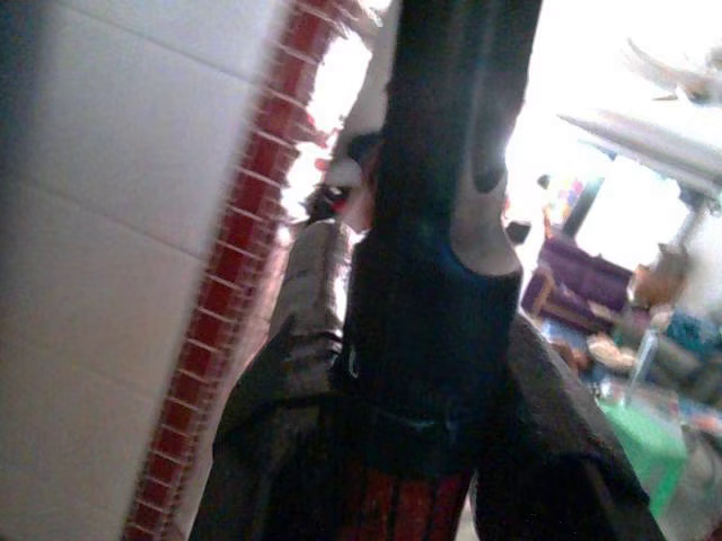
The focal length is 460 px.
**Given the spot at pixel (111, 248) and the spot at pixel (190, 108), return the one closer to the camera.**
The spot at pixel (190, 108).

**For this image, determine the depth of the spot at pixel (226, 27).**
Approximately 16.9 inches.

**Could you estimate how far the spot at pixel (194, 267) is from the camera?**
Approximately 20.3 inches.

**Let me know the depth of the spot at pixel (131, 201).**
Approximately 20.1 inches.

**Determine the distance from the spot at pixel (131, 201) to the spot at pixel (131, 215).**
Approximately 0.7 inches.

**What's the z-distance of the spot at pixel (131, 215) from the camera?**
Approximately 20.4 inches.

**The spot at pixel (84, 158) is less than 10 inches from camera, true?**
Nope.

